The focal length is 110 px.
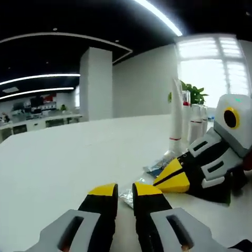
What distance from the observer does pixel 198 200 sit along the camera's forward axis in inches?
3.90

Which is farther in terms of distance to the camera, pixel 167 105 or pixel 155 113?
pixel 155 113

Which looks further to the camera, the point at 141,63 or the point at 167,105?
the point at 141,63

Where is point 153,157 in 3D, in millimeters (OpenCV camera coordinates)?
(61, 71, 239)

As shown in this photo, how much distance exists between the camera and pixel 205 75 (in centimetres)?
176.5

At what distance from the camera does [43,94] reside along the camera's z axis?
399.5 cm

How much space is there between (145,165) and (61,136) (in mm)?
395

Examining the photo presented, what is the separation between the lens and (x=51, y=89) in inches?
164.61

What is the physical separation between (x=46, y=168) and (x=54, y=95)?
5.389m

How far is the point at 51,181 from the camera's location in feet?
0.466

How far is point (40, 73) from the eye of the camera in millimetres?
3103

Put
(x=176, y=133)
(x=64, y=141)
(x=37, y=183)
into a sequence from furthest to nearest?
1. (x=64, y=141)
2. (x=176, y=133)
3. (x=37, y=183)

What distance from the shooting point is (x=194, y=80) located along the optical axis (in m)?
1.984

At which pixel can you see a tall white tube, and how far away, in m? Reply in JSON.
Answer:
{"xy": [176, 115], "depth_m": 0.252}

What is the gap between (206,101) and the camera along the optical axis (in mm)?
1870

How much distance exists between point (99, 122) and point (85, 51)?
110.45 inches

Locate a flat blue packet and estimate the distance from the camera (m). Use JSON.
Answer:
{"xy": [156, 167], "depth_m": 0.190}

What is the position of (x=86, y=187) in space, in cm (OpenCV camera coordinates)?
(-5.8, 9.1, 14.1)

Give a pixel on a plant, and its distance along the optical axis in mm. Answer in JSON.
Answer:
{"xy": [193, 89], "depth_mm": 851}

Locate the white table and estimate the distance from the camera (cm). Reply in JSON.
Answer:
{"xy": [50, 157], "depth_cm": 23.0}

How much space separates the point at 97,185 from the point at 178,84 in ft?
0.894
